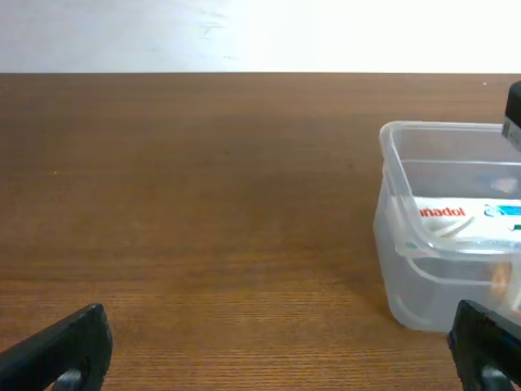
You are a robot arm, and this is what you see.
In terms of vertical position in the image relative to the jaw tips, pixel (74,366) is further down.
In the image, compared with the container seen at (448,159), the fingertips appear lower.
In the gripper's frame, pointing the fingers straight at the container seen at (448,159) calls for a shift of 14.3 cm to the right and 3.4 cm down.
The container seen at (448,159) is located 26.3 cm from the end effector's fingertips.
